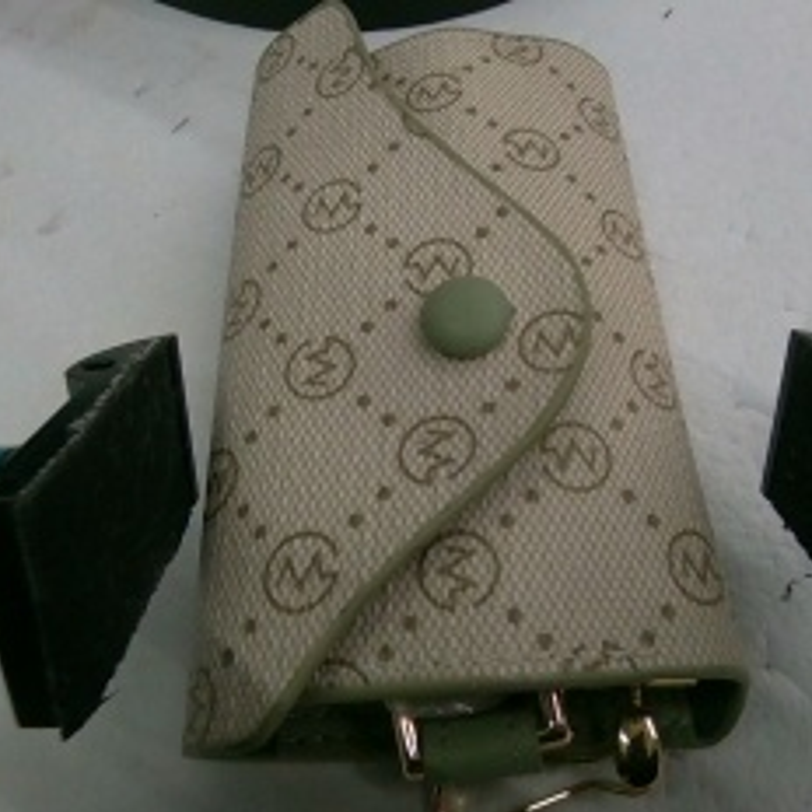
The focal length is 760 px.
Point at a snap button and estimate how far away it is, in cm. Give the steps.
Location: (460, 320)
Endpoints: (421, 318), (512, 318)
Size in pixels = 512 - 421 = 91 px
Physical size ≈ 1.0 cm
Depth = focal length × physical size / size in pixels = 760 × 1.0 / 91 = 8.4 cm
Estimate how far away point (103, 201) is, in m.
0.140
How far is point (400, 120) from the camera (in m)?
0.102
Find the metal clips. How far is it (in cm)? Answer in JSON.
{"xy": [638, 750], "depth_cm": 8.5}
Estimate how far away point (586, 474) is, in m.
0.084
